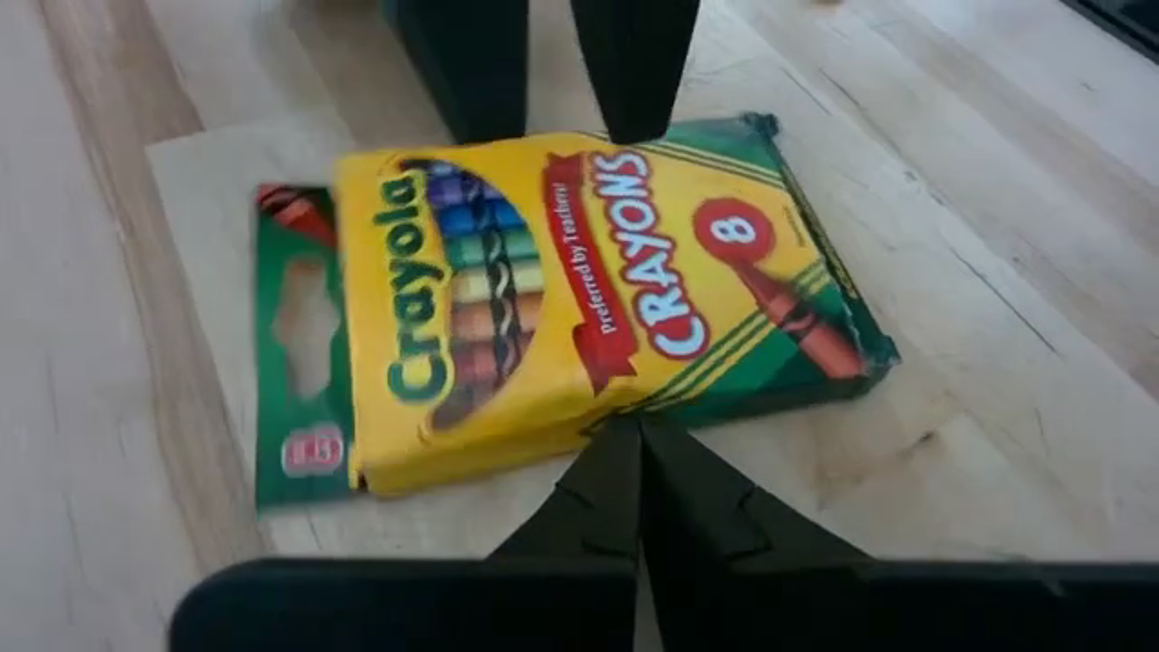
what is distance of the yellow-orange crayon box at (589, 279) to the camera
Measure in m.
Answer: approx. 0.11 m
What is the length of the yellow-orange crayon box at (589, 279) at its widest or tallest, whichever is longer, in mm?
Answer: approx. 98 mm
